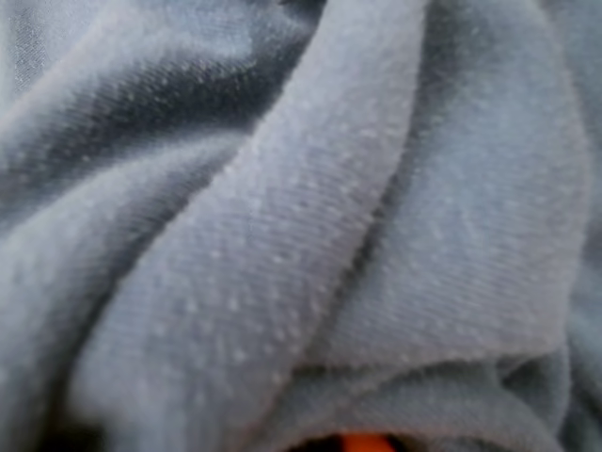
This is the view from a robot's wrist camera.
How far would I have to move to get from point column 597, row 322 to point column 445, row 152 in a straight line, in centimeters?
5.4 cm
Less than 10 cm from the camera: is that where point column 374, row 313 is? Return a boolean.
True
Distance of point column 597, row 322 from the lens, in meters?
Maybe 0.071 m.
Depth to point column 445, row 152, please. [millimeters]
Point column 445, row 152 sits about 90 mm away.
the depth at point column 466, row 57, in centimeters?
Maybe 9.3 cm.
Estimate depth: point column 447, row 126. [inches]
It's about 3.6 in away.
